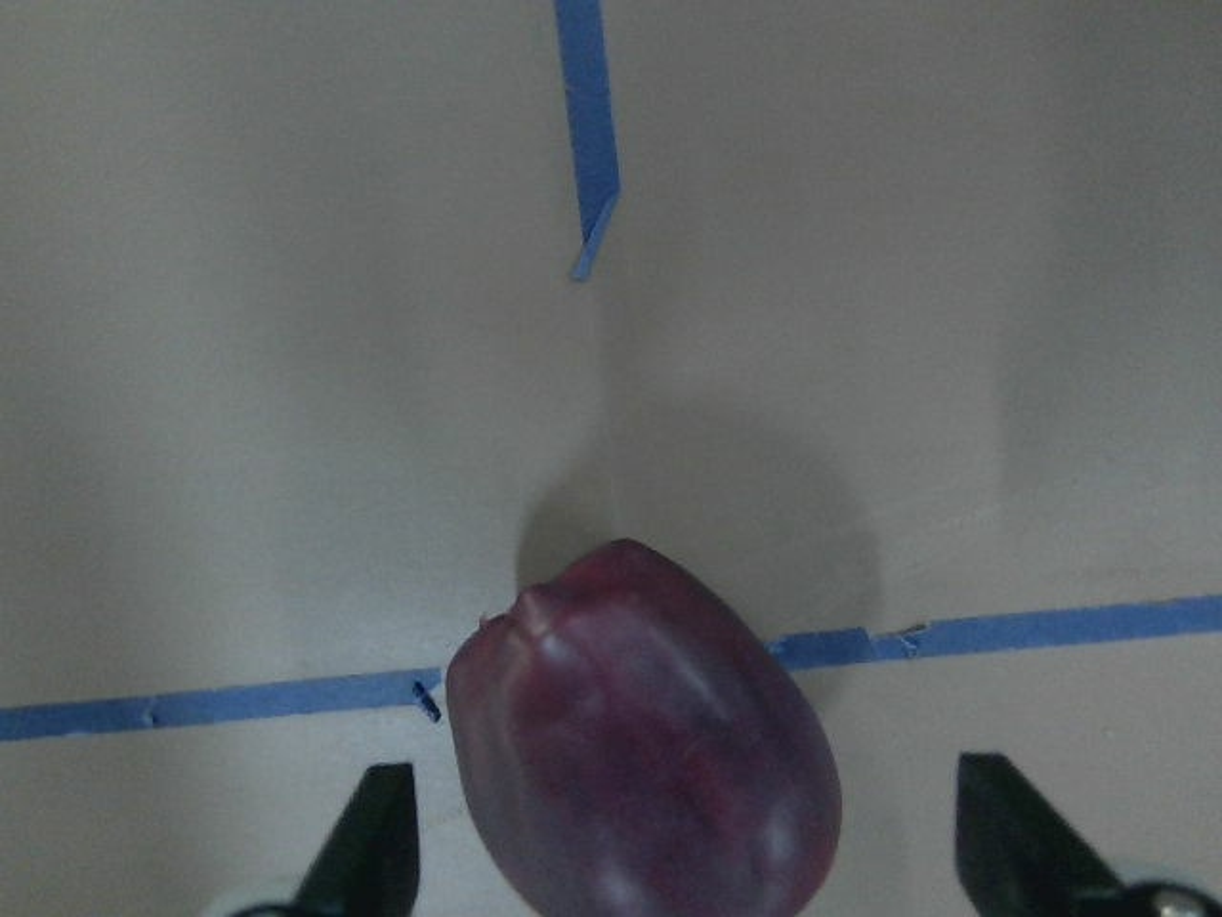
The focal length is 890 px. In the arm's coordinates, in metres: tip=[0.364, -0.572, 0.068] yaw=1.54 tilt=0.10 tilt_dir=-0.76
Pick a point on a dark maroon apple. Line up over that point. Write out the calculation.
Dark maroon apple: at (646, 765)
Where the gripper would land: (679, 747)
Error right in the image ~ -0.007 m
Error up in the image ~ -0.004 m
Image right, in the arm's axes = (cos(yaw), sin(yaw)) = (cos(1.54), sin(1.54)) = (0.031, 1.000)
Image up, in the arm's axes = (-sin(yaw), cos(yaw)) = (-1.000, 0.031)
Move = error right * image right + error up * image up = -0.007 * (0.031, 1.000) + (-0.004) * (-1.000, 0.031) = (0.004, -0.007) m
New position = tip + move = (0.364, -0.572) + (0.004, -0.007) = (0.368, -0.579) m
Length of the move = sqrt(0.004**2 + (-0.007)**2) = 0.008 m
Lined up before moving (within 0.02 m)? 0.008 < 0.02, so yes
